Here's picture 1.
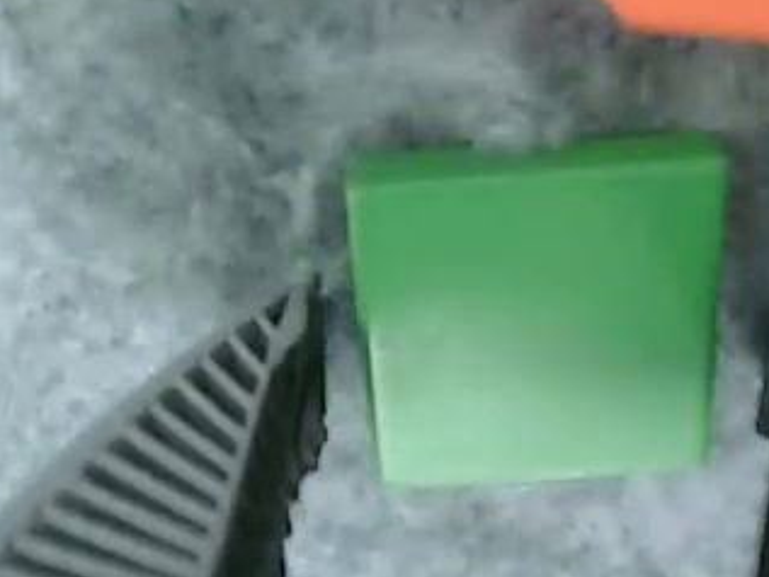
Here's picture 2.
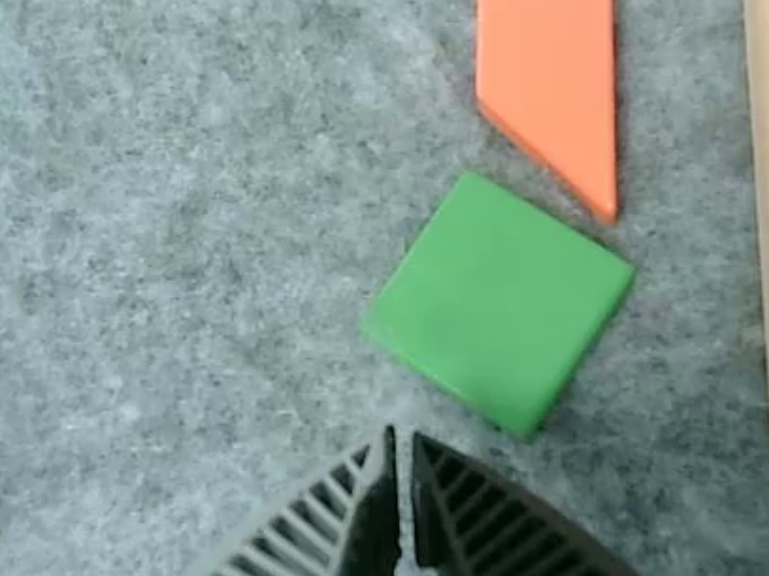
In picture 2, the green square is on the right.
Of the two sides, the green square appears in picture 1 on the right.
